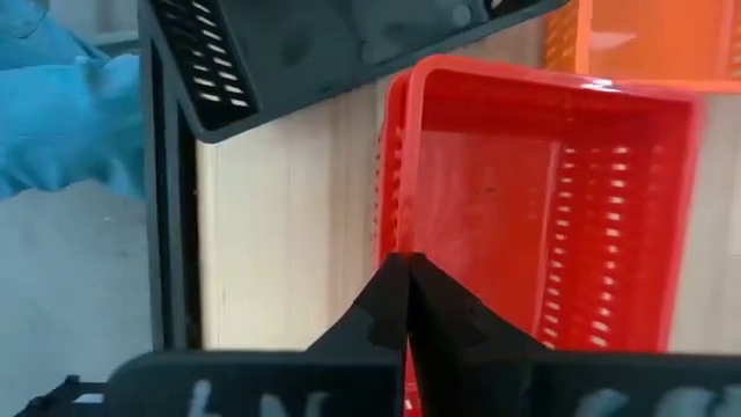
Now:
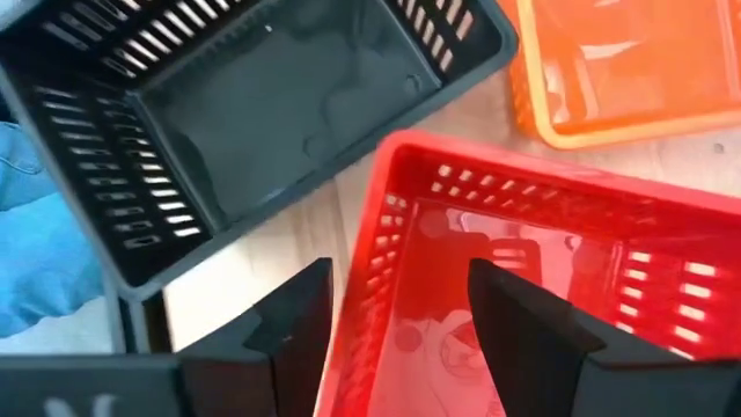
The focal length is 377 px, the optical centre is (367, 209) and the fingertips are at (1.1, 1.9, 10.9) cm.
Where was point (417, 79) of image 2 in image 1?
[468, 8]
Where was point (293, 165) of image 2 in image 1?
[341, 63]
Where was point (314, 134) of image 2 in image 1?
[365, 40]
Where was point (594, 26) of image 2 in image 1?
out of view
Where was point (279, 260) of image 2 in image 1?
[315, 147]
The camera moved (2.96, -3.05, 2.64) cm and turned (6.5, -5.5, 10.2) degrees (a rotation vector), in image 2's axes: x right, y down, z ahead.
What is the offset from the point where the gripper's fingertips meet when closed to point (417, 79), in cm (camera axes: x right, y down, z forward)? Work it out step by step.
In image 1: (468, 8)
Lens distortion: small
Without the rotation = (468, 8) rotated by (-6.5, 5.5, -10.2) degrees = (468, 39)
Shift in x = 468 - 417 = 51 px
Pixels from centre = 468 - 367 = 101 px
Depth = (focal length × move right - pixels from centre × move ahead) / shift = (377 × 2.96 - 101 × 2.64) / 51 = (1115.92 - 266.64) / 51 = 849.28 / 51 = 16.7 cm
Right of the camera = (x - centre x) × depth / focal length = (417 - 367) × 16.7 / 377 = 2.2 cm
Down from the camera = (y - centre y) × depth / focal length = (79 - 209) × 16.7 / 377 = -5.8 cm
From the fingertips = (right, down, depth) - fingertips = (2.2, -5.8, 16.7) - (1.1, 1.9, 10.9) = (1.1, -7.7, 5.8) cm
Between the fingers? no
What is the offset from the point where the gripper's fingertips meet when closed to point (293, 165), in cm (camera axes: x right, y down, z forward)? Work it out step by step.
In image 1: (341, 63)
Lens distortion: small
Without the rotation = (341, 63) rotated by (-6.5, 5.5, -10.2) degrees = (357, 114)
Shift in x = 357 - 293 = 64 px
Pixels from centre = 357 - 367 = -10 px
Depth = (focal length × move right - pixels from centre × move ahead) / shift = (377 × 2.96 - (-10) × 2.64) / 64 = (1115.92 - (-26.4)) / 64 = 1142.32 / 64 = 17.8 cm
Right of the camera = (x - centre x) × depth / focal length = (293 - 367) × 17.8 / 377 = -3.5 cm
Down from the camera = (y - centre y) × depth / focal length = (165 - 209) × 17.8 / 377 = -2.1 cm
From the fingertips = (right, down, depth) - fingertips = (-3.5, -2.1, 17.8) - (1.1, 1.9, 10.9) = (-4.6, -4.0, 6.9) cm
Between the fingers? no
